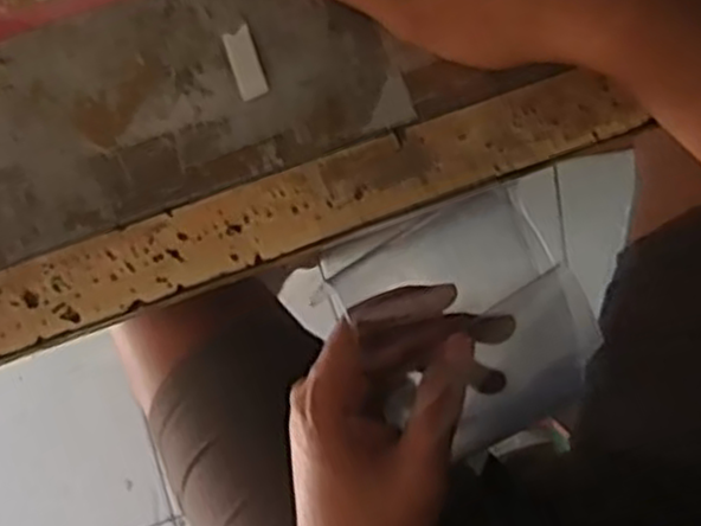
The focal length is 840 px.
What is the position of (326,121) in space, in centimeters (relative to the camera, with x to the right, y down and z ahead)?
(-1.1, -6.3, 36.2)

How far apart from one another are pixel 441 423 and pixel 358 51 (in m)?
0.17

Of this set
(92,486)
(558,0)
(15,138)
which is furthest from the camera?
(92,486)

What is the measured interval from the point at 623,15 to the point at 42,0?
0.823 ft

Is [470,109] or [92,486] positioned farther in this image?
[92,486]

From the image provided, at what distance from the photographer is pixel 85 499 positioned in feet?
4.13

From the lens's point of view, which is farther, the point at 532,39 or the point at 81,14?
the point at 81,14

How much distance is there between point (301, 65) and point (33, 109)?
0.389 feet

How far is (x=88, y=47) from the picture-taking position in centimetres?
36.3

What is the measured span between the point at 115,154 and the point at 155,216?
0.105ft

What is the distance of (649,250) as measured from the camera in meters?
0.60

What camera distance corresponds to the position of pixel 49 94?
1.185 ft

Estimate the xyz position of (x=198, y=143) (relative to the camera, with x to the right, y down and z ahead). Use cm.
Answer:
(-6.6, -5.3, 36.2)

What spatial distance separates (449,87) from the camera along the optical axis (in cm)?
36.8

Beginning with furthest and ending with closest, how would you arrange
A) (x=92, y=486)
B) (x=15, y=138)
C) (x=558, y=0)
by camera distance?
(x=92, y=486) → (x=15, y=138) → (x=558, y=0)

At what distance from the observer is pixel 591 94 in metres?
0.37

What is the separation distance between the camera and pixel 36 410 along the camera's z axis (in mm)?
1240

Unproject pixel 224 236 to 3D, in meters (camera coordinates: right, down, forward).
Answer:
(-0.054, -0.013, 0.363)

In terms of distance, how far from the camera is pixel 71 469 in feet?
4.13

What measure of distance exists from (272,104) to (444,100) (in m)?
0.08

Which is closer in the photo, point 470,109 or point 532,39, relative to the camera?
point 532,39

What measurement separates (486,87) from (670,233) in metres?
0.28

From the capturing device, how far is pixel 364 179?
36.7cm
